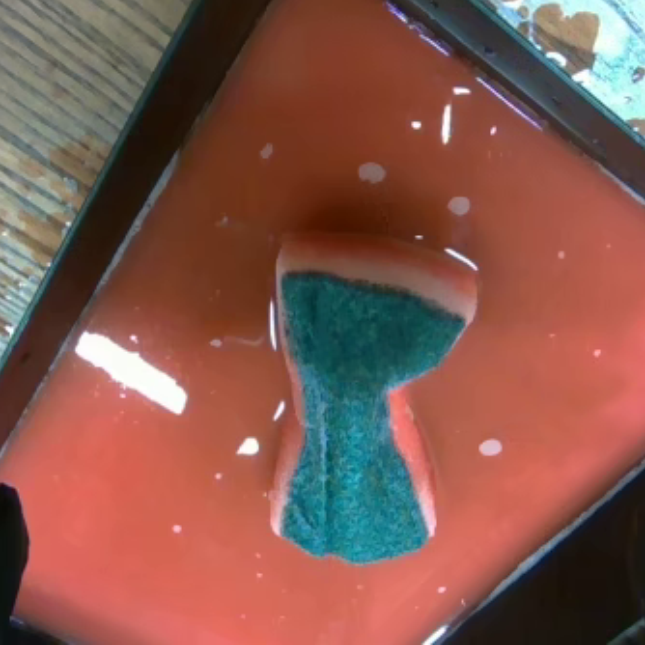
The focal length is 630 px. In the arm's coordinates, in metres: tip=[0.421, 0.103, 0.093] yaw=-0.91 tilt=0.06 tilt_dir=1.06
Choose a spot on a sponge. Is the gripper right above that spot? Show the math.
Sponge: pixel (377, 298)
Going straight down, the gripper lands at: (333, 330)
Offset right in the picture ≈ 0.010 m
Offset up in the picture ≈ 0.008 m
Picture right, in the arm's axes = (cos(yaw), sin(yaw)) = (cos(-0.91), sin(-0.91)) = (0.614, -0.790)
Picture up, in the arm's axes = (-sin(yaw), cos(yaw)) = (0.790, 0.614)
Move = offset right × picture right + offset up × picture up = 0.010 × (0.614, -0.790) + 0.008 × (0.790, 0.614) = (0.012, -0.003) m
New position = tip + move = (0.421, 0.103) + (0.012, -0.003) = (0.433, 0.100) m
Length of the move = √(0.012² + (-0.003)²) = 0.012 m
Lined up (within 0.02 m)? 0.012 < 0.02, so yes
